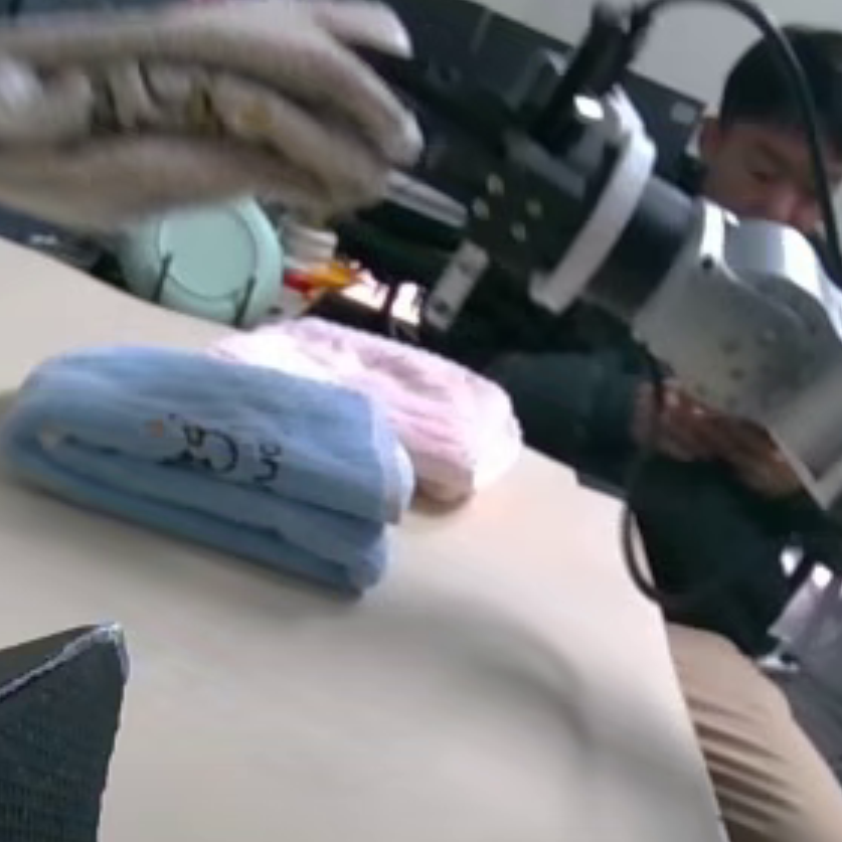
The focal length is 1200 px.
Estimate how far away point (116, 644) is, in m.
0.102
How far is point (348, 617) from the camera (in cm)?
45.2
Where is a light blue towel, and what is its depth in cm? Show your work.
Location: (279, 469)
Endpoints: (25, 386), (404, 509)
Size in the image = sqrt((404 - 25)^2 + (509 - 386)^2) = 398 px
Real size: about 15.6 cm
Distance from the camera = focal length * real size / size in the image = 1200 * 15.6 / 398 = 47.0 cm
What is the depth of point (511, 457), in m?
0.676
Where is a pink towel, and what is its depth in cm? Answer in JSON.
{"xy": [451, 414], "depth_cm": 64.8}
